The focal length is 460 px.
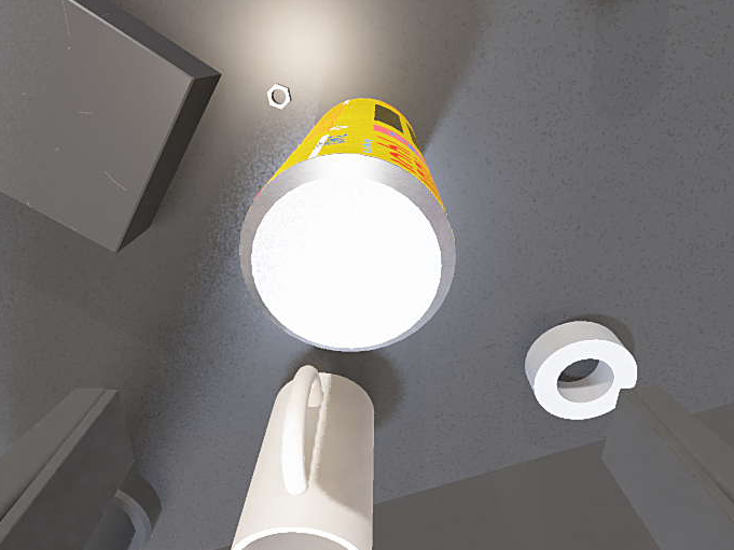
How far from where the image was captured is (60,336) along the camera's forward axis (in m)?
0.284

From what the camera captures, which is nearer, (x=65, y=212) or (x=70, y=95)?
(x=70, y=95)

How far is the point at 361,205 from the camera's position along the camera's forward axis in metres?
0.103

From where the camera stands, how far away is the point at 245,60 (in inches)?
8.36

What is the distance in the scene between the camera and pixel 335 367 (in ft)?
0.948

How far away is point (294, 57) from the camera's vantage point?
21.1 cm

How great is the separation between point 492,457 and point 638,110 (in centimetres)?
23.2

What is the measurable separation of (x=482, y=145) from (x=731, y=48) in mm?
114

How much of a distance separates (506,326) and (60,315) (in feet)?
0.872

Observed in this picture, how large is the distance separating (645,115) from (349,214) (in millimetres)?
188

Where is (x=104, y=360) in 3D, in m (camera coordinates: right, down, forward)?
(-0.166, 0.053, 0.291)

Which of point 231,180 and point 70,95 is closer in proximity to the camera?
point 70,95

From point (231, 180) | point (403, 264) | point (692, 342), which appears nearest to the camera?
point (403, 264)

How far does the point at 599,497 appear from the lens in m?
1.502

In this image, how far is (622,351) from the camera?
0.838 ft

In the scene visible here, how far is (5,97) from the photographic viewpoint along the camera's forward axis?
0.187 m

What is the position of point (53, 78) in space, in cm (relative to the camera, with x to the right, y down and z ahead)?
(-12.5, -7.9, 18.3)
